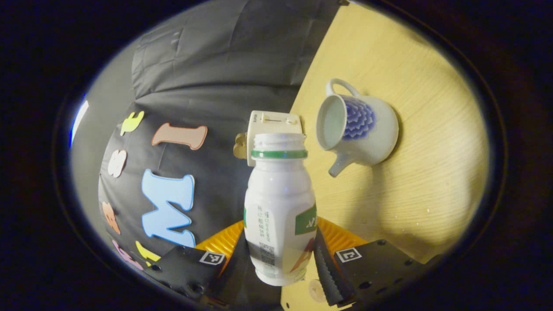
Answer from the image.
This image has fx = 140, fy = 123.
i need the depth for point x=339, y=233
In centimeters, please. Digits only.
9.0
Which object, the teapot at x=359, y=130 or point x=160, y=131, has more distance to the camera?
point x=160, y=131
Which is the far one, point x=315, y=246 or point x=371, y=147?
point x=371, y=147
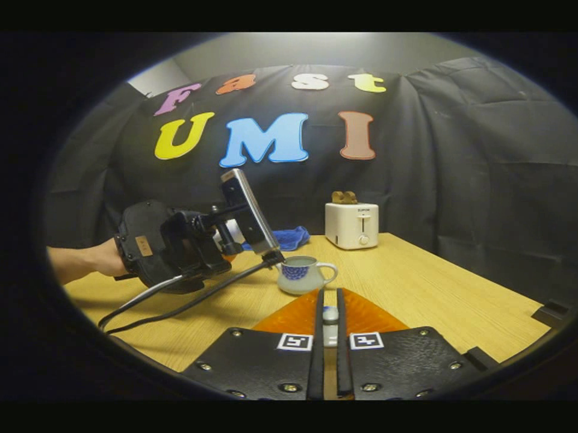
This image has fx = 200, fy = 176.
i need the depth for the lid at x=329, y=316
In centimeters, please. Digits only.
9.7
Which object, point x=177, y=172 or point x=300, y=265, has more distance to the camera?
point x=177, y=172
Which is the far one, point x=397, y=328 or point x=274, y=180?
point x=274, y=180
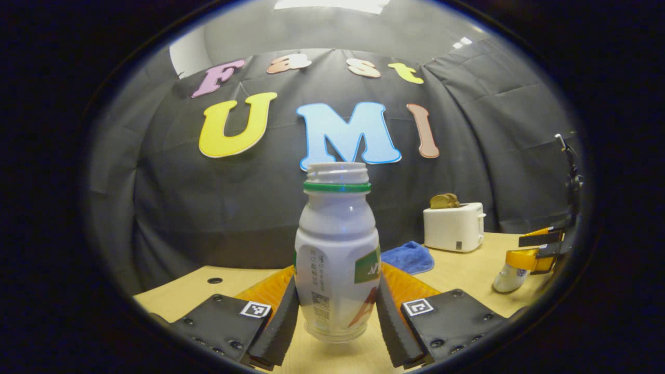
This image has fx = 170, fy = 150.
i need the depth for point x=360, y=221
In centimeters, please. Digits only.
8.2
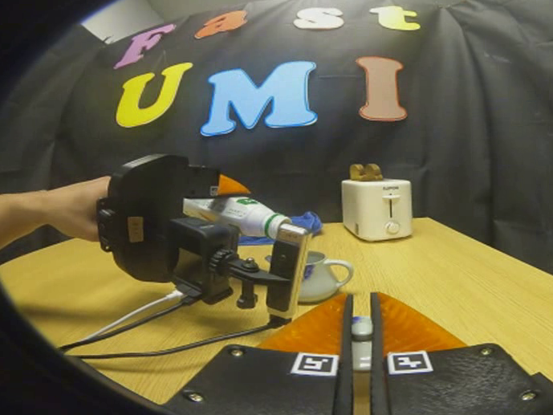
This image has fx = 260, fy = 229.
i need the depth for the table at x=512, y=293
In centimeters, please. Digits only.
19.4
